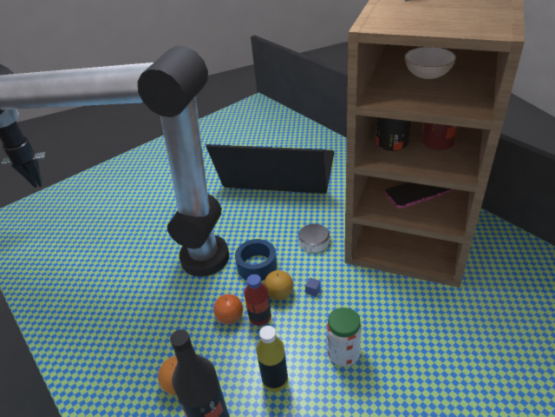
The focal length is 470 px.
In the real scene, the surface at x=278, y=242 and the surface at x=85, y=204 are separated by 657 mm, point to point.
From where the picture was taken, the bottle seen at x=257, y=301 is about 1051 mm away.
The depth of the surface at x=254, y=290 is 1046 mm.
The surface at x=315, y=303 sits 1146 mm from the camera.
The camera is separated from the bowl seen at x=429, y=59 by 1031 mm.
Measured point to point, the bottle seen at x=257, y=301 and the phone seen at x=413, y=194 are 459 mm apart.
